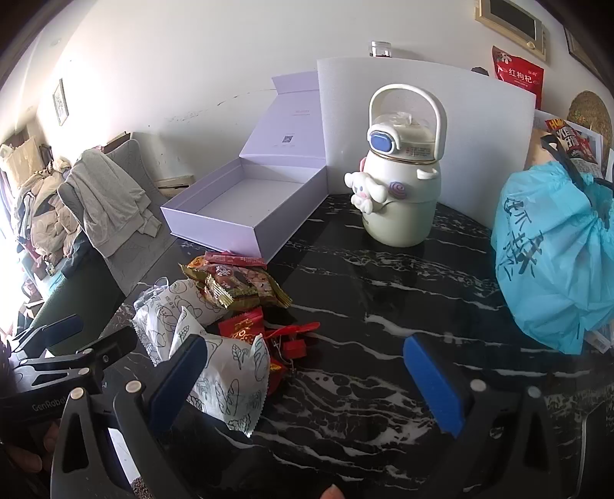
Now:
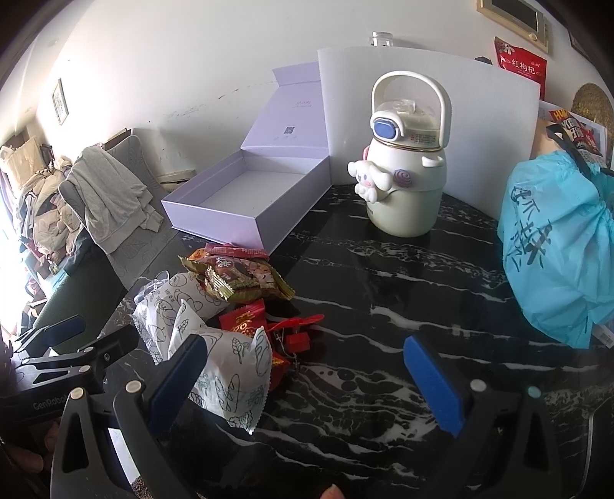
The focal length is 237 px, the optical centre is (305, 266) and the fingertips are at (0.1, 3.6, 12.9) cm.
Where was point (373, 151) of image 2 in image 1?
[369, 163]
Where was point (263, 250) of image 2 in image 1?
[261, 259]
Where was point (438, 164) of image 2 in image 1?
[432, 176]
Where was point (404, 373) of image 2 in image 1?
[399, 377]
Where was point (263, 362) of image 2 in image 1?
[261, 368]
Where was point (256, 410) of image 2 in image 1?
[254, 414]
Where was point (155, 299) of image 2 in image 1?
[156, 305]
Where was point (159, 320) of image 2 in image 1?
[159, 326]
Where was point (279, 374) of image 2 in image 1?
[276, 380]
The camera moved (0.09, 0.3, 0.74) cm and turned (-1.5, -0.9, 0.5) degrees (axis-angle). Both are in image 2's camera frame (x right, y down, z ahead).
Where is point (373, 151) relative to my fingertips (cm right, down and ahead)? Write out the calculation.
In image 1: (369, 163)
Lens distortion: too large to triangulate
Depth ≈ 23.1 cm
Right of the camera ≈ 7.5 cm
Down from the camera ≈ -12.6 cm
From the fingertips = (right, down, depth) − fingertips = (7.5, -12.6, 23.1) − (0.1, 3.6, 12.9) = (7.4, -16.2, 10.2) cm
Between the fingers? no
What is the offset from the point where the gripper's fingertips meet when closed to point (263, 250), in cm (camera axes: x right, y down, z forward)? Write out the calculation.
In image 1: (261, 259)
Lens distortion: small
Without the rotation = (261, 259) rotated by (1.5, 0.9, -0.5) degrees = (265, 253)
Parallax in y = 253 − 250 = 3 px, too small to triangulate
Depth ≈ 27.7 cm
Right of the camera = (x − centre x) × depth / focal length = (263 − 305) × 27.7 / 237 = -4.9 cm
Down from the camera = (y − centre y) × depth / focal length = (250 − 266) × 27.7 / 237 = -1.9 cm
From the fingertips = (right, down, depth) − fingertips = (-4.9, -1.9, 27.7) − (0.1, 3.6, 12.9) = (-5.0, -5.5, 14.8) cm
Between the fingers? no
